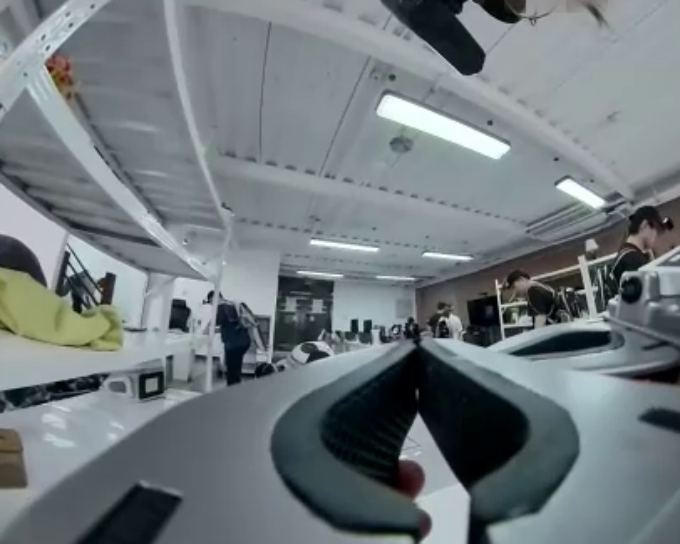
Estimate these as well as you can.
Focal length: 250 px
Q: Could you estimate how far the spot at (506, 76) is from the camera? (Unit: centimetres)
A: 122.5 centimetres
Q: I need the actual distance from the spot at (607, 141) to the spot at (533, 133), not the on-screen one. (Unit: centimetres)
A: 117.2 centimetres
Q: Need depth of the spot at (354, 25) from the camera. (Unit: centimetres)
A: 107.8 centimetres
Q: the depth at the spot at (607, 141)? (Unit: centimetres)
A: 146.6 centimetres
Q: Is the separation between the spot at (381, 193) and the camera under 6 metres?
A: yes
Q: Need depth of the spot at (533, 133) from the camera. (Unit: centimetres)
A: 152.3 centimetres
